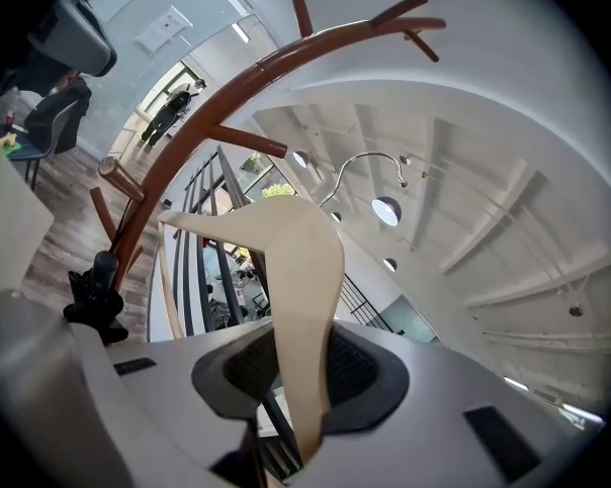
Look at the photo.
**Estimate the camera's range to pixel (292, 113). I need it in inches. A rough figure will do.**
Around 161 inches.

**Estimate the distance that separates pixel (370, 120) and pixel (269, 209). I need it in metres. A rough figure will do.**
~3.86 metres

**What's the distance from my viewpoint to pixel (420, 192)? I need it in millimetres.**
It's roughly 3050 millimetres from the lens.

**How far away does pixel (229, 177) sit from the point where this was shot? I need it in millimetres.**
Pixel (229, 177) sits about 1138 millimetres away.

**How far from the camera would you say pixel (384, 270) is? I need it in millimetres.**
Somewhere near 5938 millimetres.

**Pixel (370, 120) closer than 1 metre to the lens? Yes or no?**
No

